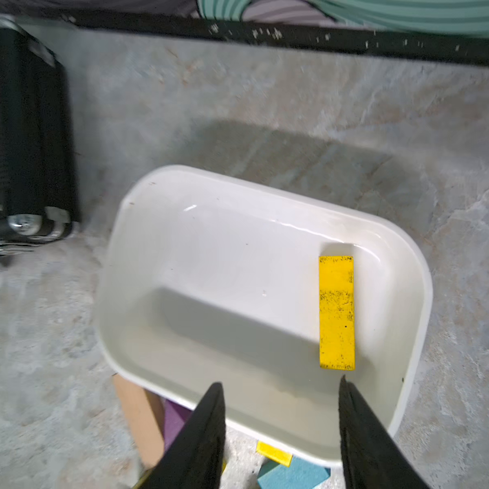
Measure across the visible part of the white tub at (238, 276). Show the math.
Physical span ≈ 26.1 cm
Edge pixels: (102, 272), (418, 359)
Apparent span = √((418 − 102)² + (359 − 272)²) = 328 px
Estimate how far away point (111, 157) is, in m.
0.313
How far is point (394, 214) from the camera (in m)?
0.258
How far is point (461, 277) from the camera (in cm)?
24.4
